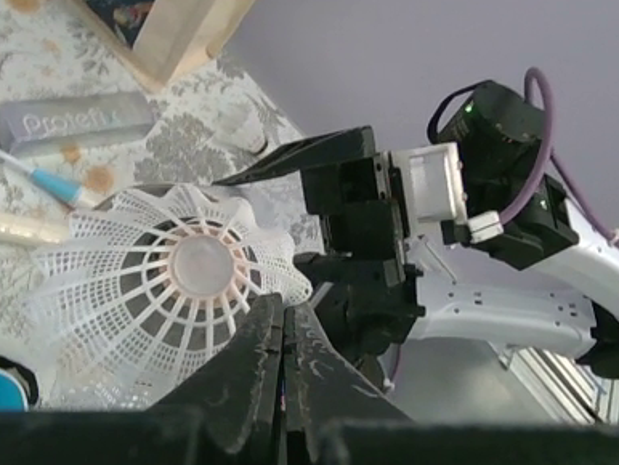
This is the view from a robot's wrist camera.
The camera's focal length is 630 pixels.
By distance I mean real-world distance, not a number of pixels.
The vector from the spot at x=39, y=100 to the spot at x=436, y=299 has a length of 45 centimetres.
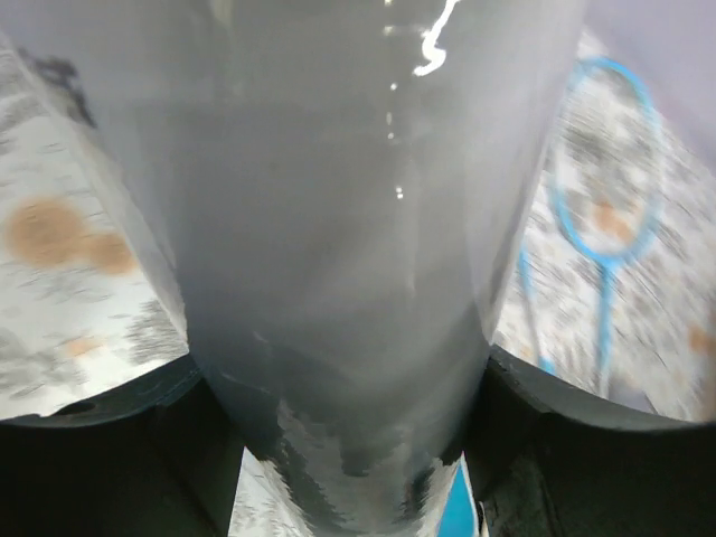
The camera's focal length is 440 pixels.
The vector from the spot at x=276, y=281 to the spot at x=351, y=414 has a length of 3 centimetres.
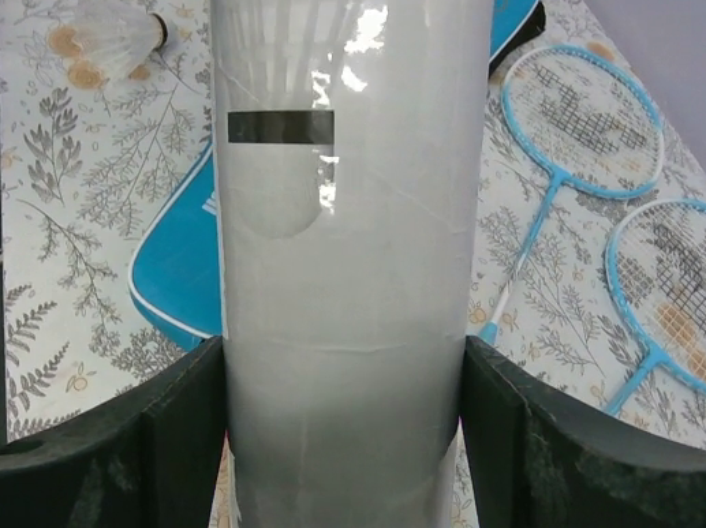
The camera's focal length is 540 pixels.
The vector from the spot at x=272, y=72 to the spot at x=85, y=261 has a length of 30 centimetres.
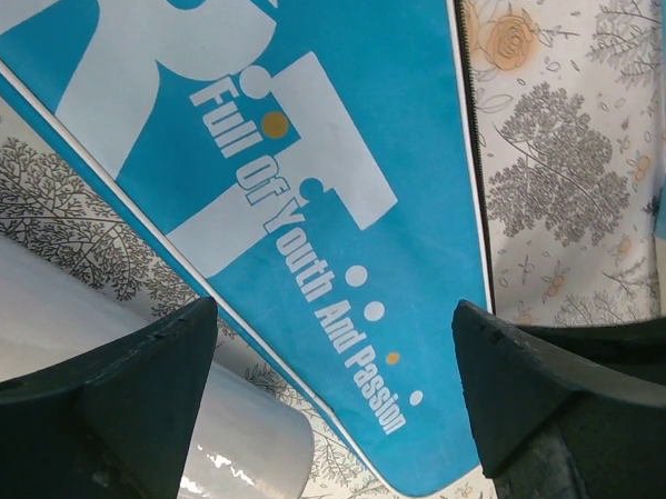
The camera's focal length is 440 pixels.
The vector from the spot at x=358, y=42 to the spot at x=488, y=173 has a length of 11 centimetres.
